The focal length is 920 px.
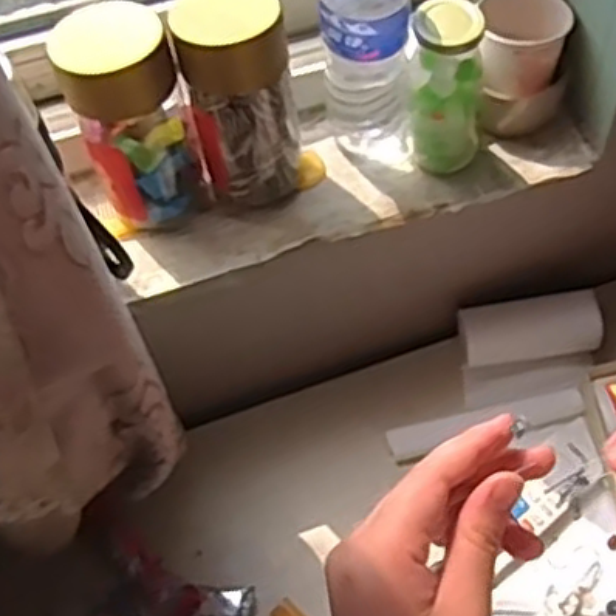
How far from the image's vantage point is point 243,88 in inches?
24.15

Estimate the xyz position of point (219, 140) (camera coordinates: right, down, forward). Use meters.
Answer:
(-0.061, -0.118, 0.652)

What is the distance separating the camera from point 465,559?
0.339 metres

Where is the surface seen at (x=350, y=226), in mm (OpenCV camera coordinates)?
(33, -60, 677)

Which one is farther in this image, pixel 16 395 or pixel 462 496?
pixel 16 395

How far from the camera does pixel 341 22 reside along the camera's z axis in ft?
1.933

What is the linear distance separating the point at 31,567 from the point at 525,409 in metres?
0.415

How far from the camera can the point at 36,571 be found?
2.446 ft

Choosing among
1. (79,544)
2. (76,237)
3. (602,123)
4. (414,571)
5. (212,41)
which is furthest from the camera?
(79,544)

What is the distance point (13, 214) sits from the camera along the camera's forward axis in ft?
1.373

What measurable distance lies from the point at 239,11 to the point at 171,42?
4.9 cm

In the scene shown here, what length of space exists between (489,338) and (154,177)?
32.3 cm

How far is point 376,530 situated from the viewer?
1.094ft

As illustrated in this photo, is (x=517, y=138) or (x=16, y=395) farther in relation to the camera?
(x=517, y=138)

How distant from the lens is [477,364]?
79.5 cm

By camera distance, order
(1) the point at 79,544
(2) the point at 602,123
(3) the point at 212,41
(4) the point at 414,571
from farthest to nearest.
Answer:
(1) the point at 79,544, (2) the point at 602,123, (3) the point at 212,41, (4) the point at 414,571

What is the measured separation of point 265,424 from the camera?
2.750 ft

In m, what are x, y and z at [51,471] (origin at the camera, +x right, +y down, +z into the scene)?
(-0.149, 0.096, 0.570)

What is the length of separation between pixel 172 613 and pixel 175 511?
0.274 ft

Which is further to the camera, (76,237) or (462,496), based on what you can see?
(76,237)

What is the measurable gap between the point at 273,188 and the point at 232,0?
0.456 ft

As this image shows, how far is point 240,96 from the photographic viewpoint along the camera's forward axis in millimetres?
614

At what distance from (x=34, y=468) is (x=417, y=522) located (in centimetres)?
28.6
